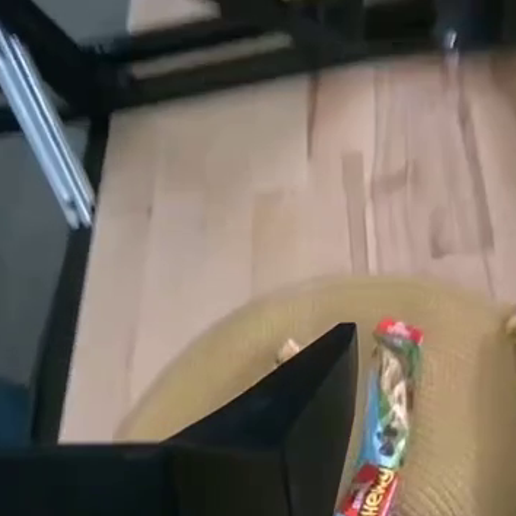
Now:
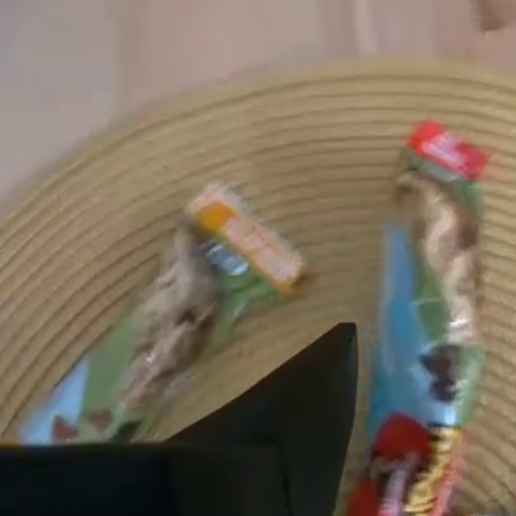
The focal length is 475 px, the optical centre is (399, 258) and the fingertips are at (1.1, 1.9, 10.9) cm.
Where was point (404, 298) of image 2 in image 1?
[373, 403]
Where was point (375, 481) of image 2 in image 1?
[352, 493]
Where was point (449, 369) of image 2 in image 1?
[389, 439]
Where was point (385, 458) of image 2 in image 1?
[358, 482]
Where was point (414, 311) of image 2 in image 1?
[377, 410]
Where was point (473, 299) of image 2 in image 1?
[405, 405]
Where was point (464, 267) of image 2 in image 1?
[403, 389]
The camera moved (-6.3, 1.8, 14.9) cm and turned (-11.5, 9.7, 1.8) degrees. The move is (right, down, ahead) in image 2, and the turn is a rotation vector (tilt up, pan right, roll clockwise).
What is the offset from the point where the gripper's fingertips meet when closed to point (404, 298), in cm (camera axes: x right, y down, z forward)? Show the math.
Match in image 1: (373, 403)
Lens distortion: small
Corrected for the turn = (373, 403) rotated by (11.5, -9.7, -1.8) degrees = (296, 307)
Disparity in x = 296 - 404 = -108 px
Pixels from centre = 296 - 399 = -103 px
Depth = (focal length * move right - pixels from centre * move ahead) / disparity = (475 * (-6.3) - (-103) * 14.9) / (-108) = (-2992.5 - (-1534.7)) / (-108) = -1457.8 / (-108) = 13.5 cm
Right of the camera = (x - centre x) * depth / focal length = (404 - 399) * 13.5 / 475 = 0.1 cm
Down from the camera = (y - centre y) * depth / focal length = (298 - 258) * 13.5 / 475 = 1.1 cm
Offset = (right, down, depth) - fingertips = (0.1, 1.1, 13.5) - (1.1, 1.9, 10.9) = (-1.0, -0.8, 2.6) cm
Between the fingers? no
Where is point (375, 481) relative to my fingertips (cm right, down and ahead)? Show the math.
Match in image 1: (352, 493)
Lens distortion: small
Corrected for the turn = (352, 493) rotated by (11.5, -9.7, -1.8) degrees = (281, 391)
Disparity in x = 281 - 375 = -94 px
Pixels from centre = 281 - 399 = -118 px
Depth = (focal length * move right - pixels from centre * move ahead) / disparity = (475 * (-6.3) - (-118) * 14.9) / (-94) = (-2992.5 - (-1758.2)) / (-94) = -1234.3 / (-94) = 13.1 cm
Right of the camera = (x - centre x) * depth / focal length = (375 - 399) * 13.1 / 475 = -0.7 cm
Down from the camera = (y - centre y) * depth / focal length = (481 - 258) * 13.1 / 475 = 6.2 cm
Offset = (right, down, depth) - fingertips = (-0.7, 6.2, 13.1) - (1.1, 1.9, 10.9) = (-1.8, 4.3, 2.2) cm
Between the fingers? no
